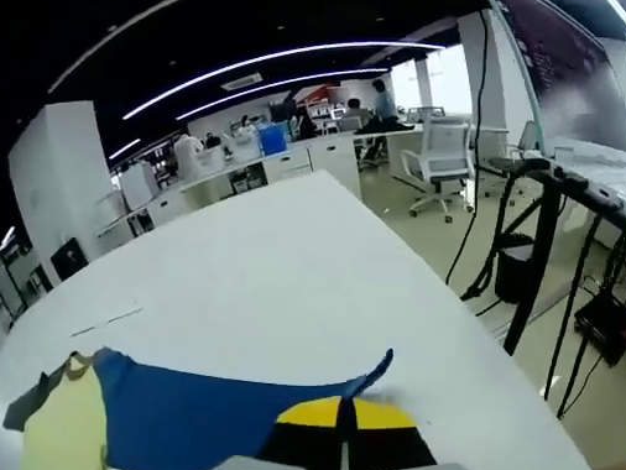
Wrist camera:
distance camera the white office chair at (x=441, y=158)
1878 millimetres
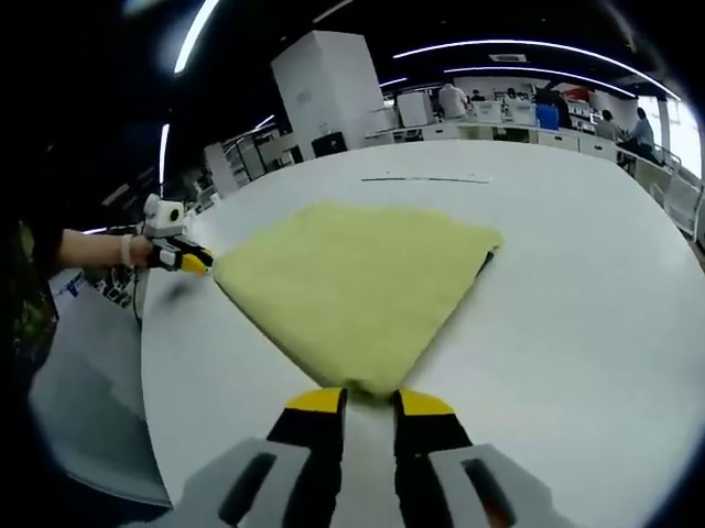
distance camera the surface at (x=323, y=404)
88 millimetres
